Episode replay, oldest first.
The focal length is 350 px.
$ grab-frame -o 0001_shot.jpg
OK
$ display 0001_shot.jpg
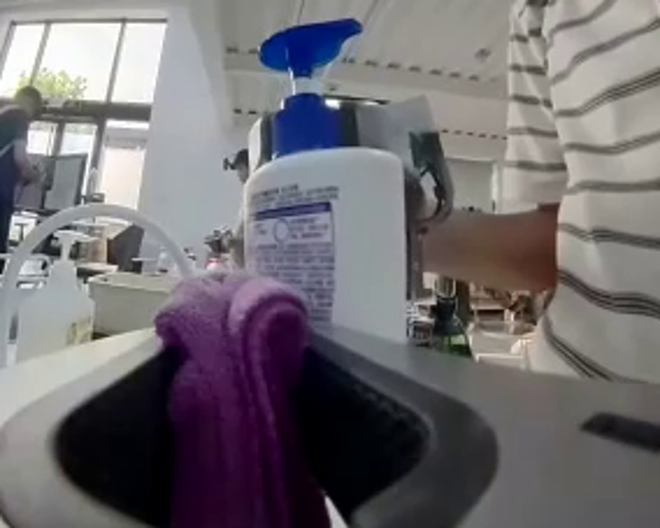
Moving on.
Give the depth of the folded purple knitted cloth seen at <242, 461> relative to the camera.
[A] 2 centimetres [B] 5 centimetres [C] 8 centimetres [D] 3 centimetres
C

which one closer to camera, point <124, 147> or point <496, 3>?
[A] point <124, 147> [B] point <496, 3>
B

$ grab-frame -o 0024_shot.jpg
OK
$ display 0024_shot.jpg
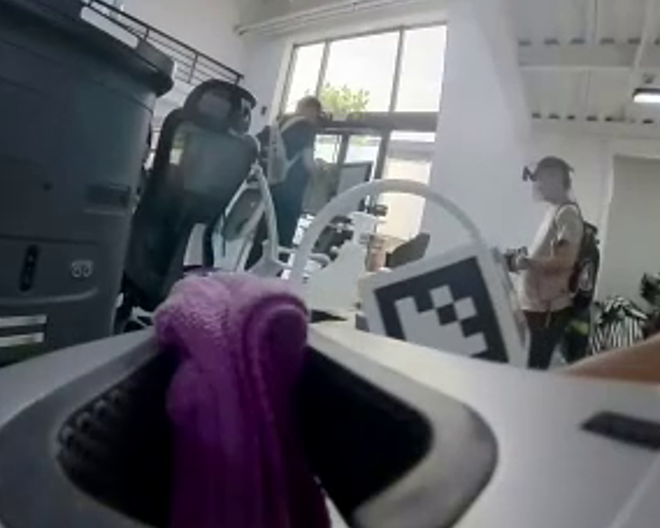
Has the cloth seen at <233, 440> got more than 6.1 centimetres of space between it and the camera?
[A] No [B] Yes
B

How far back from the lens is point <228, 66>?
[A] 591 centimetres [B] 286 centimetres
A

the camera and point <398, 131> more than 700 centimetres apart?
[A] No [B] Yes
A

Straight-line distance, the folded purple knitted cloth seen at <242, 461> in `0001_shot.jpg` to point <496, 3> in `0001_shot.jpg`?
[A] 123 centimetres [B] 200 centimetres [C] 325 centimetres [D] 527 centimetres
C

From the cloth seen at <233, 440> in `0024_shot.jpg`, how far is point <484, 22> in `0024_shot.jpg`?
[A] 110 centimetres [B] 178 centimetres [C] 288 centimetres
C

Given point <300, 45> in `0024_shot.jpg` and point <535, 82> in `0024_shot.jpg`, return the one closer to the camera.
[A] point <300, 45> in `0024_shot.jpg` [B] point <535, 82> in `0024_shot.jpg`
B

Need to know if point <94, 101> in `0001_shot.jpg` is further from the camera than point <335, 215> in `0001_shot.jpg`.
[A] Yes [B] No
A

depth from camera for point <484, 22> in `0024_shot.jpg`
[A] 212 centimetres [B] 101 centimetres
A

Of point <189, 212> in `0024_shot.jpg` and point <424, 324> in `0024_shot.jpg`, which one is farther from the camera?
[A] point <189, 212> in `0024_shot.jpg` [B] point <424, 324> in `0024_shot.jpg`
A

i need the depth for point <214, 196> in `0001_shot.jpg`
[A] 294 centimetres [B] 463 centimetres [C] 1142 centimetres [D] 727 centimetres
B

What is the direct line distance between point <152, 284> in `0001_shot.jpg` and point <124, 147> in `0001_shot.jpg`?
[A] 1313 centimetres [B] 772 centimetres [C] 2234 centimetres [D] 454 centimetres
D

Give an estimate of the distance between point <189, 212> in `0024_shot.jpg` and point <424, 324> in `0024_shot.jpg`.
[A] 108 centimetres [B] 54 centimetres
A

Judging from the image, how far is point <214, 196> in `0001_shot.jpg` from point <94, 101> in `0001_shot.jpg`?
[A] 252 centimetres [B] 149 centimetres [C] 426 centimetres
A

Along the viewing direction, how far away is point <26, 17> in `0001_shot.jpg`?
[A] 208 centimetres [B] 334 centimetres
B

